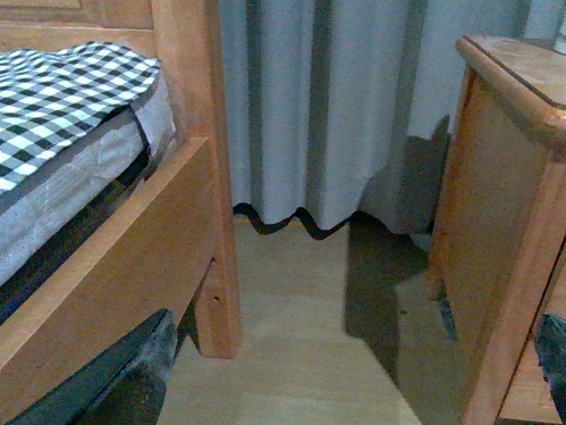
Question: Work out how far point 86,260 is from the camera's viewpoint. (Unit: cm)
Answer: around 32.0 cm

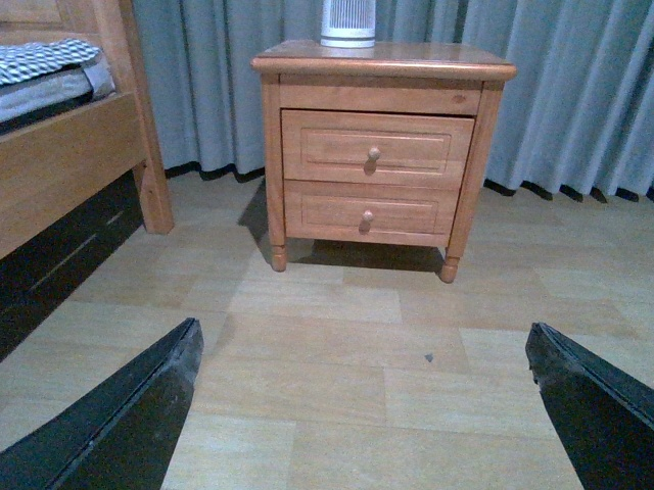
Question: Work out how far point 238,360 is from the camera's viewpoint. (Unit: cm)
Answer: around 74.4 cm

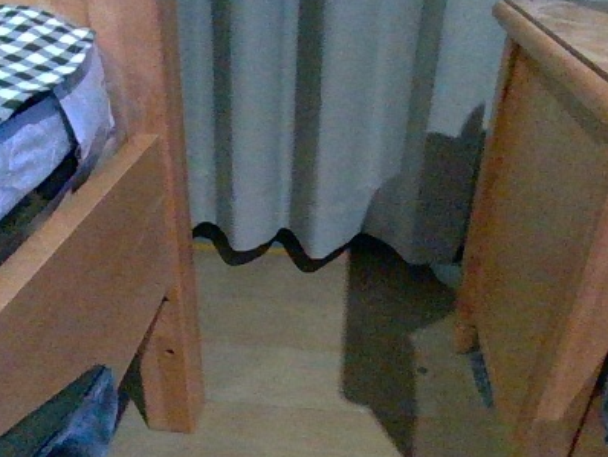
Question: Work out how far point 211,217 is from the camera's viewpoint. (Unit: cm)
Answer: around 106.4 cm

